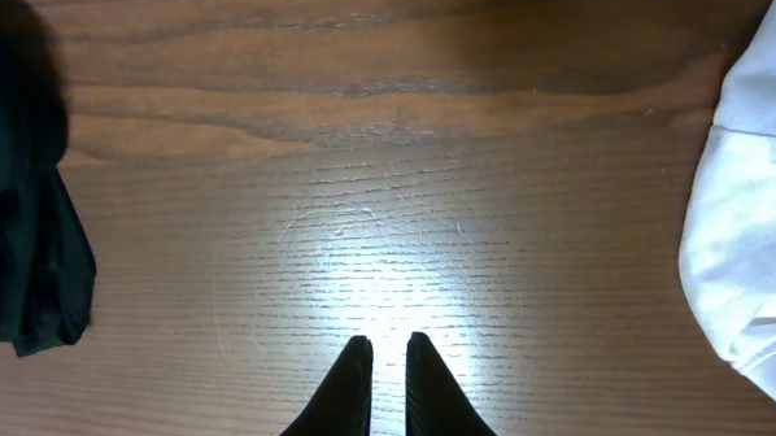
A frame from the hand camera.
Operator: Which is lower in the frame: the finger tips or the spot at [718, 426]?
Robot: The spot at [718, 426].
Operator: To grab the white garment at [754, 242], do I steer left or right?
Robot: Right.
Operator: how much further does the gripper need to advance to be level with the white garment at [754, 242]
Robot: 6.2 cm.
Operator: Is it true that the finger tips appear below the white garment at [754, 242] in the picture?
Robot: Yes.
